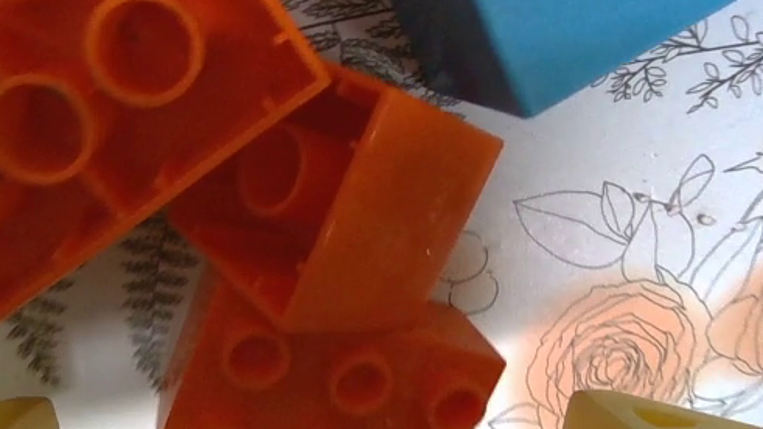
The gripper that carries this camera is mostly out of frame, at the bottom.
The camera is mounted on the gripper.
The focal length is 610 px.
In the wrist view, how should the gripper be shifted to sit in line with the studs-up orange brick located at (327, 404) (centimetres)?
0.2 cm to the right, 0.5 cm up
For this image, determine the depth of the studs-up orange brick located at (327, 404). Use centimetres.
about 8.9 cm
